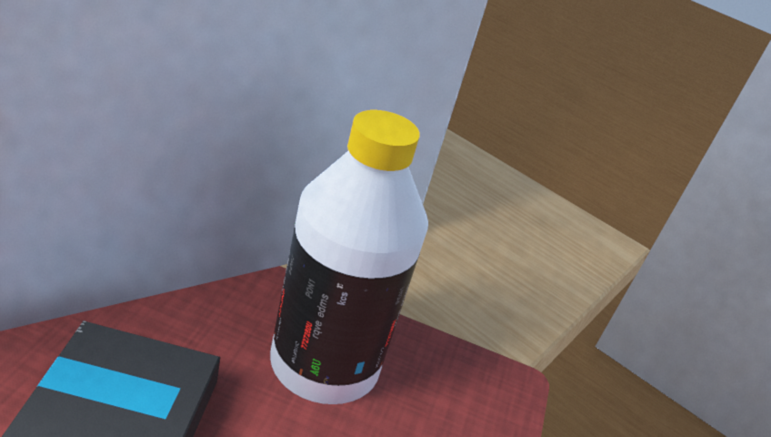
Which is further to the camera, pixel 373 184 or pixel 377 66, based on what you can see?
pixel 377 66

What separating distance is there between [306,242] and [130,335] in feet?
0.348

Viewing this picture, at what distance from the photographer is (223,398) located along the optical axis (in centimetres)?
36.4

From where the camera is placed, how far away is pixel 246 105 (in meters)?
0.365

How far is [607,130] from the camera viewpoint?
2.495m

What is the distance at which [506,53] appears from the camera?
9.414 feet

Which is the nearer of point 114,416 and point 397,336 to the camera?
point 114,416

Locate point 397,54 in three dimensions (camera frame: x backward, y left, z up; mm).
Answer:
(-400, -7, 92)

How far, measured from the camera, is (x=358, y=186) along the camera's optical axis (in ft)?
1.030

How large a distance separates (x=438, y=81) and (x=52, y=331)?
0.256 m

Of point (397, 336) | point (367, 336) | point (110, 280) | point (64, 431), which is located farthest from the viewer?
point (397, 336)

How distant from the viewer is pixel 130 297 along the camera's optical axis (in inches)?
15.78

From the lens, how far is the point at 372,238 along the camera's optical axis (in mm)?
316

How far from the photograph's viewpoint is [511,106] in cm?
247.5

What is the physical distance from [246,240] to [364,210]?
0.437ft

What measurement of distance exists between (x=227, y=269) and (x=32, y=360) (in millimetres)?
117

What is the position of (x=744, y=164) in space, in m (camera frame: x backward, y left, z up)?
(-1.240, -0.621, 0.094)
